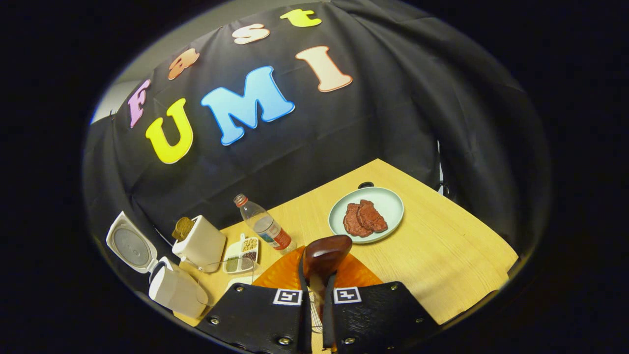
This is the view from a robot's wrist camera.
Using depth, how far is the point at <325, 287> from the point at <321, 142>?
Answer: About 64.7cm, straight-line.
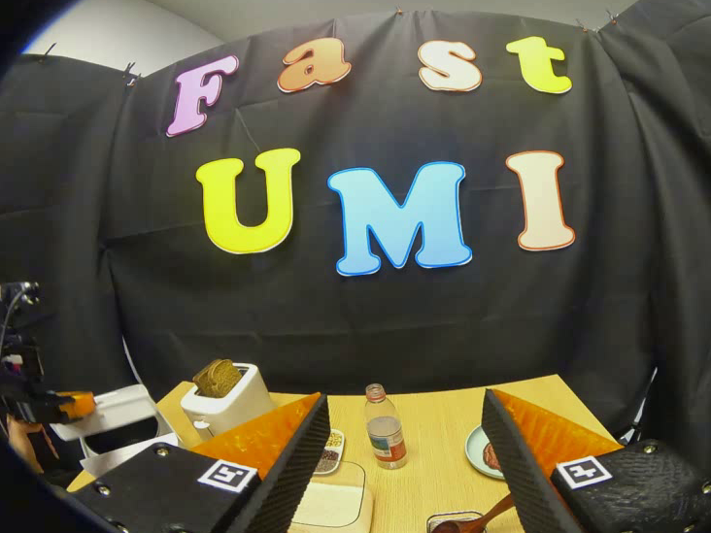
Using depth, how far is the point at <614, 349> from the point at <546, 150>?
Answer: About 69.5cm, straight-line.
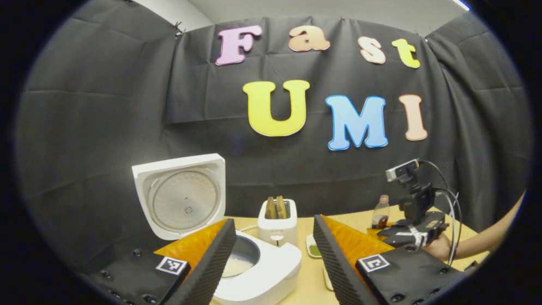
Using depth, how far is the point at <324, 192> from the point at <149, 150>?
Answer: About 100.2cm, straight-line.
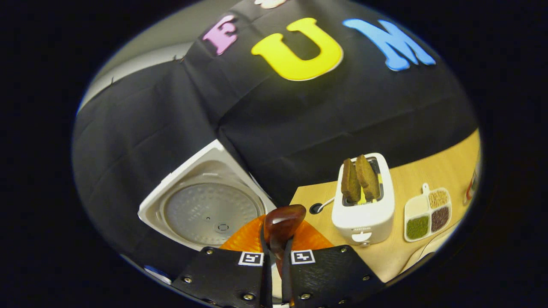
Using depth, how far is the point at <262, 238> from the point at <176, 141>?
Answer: About 93.2cm, straight-line.
